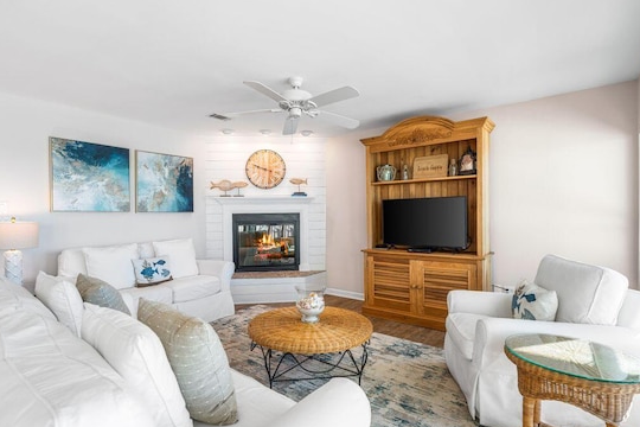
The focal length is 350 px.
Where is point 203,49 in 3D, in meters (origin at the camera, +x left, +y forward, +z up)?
(0.85, 2.56, 1.19)

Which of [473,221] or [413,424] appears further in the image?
[473,221]

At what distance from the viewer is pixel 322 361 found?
2965mm

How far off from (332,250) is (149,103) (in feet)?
10.4

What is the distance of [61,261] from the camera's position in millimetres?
3500

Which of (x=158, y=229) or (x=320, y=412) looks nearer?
(x=320, y=412)

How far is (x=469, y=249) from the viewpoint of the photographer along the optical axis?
161 inches

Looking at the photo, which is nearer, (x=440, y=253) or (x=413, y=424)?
(x=413, y=424)

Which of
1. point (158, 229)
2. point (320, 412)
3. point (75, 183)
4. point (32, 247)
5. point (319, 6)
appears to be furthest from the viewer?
point (158, 229)

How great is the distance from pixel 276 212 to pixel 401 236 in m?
2.00

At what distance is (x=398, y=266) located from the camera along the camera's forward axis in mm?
4204

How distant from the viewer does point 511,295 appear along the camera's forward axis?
9.11 feet

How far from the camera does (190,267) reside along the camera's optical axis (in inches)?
171

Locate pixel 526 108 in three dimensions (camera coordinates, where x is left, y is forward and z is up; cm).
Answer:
(-220, 386, 111)

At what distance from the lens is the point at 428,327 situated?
3934mm

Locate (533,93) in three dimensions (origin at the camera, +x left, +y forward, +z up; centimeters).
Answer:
(-214, 364, 120)

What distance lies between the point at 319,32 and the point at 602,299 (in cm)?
237

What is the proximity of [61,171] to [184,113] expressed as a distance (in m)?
1.46

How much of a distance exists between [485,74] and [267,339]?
2.83m

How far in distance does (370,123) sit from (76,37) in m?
3.32

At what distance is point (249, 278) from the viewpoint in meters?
4.93

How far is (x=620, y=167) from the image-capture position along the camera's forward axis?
3428mm

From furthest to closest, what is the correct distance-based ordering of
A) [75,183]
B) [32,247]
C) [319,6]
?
[75,183] → [32,247] → [319,6]
